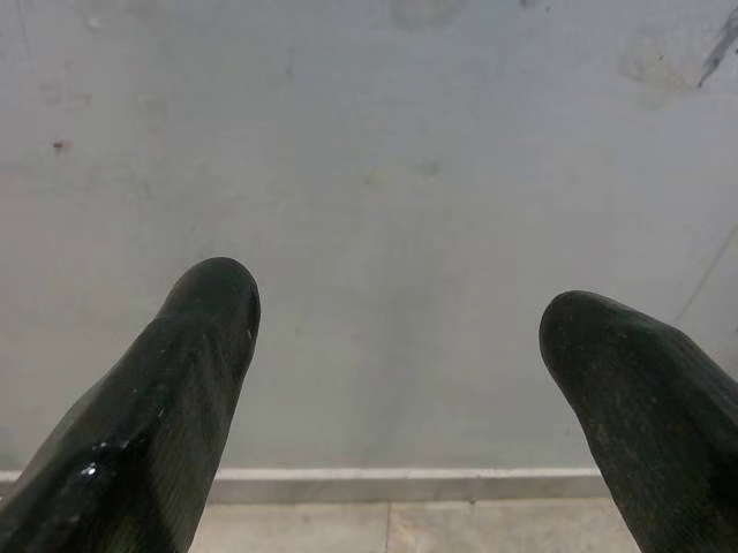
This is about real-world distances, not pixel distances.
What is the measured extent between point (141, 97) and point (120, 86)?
2.1 centimetres

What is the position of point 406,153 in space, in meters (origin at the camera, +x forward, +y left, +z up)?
(0.550, -0.038, 0.141)

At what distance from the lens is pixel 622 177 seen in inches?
23.71

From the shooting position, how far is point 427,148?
550mm

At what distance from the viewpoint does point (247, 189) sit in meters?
0.547

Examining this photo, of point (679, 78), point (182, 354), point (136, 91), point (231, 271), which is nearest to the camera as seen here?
point (182, 354)

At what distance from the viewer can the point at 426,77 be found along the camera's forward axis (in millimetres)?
506

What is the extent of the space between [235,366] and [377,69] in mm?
471

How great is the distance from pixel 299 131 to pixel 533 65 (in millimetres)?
267

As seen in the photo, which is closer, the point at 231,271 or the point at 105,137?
the point at 231,271

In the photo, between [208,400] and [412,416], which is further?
[412,416]

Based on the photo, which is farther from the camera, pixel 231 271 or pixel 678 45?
pixel 678 45

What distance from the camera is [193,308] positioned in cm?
7.9

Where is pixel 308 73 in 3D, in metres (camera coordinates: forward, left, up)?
(0.485, 0.068, 0.208)

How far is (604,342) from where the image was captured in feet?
0.266

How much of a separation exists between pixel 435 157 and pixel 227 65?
247 millimetres

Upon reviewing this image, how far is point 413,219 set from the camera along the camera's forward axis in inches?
23.57

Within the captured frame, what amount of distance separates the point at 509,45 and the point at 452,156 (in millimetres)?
130

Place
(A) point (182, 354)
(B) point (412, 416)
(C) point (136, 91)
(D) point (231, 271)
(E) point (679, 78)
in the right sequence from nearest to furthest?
(A) point (182, 354)
(D) point (231, 271)
(C) point (136, 91)
(E) point (679, 78)
(B) point (412, 416)

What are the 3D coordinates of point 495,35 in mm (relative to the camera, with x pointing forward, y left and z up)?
(492, -127, 251)

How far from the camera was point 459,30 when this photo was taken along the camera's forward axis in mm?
485

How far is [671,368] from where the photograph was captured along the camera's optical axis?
69mm

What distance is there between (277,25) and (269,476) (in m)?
0.731
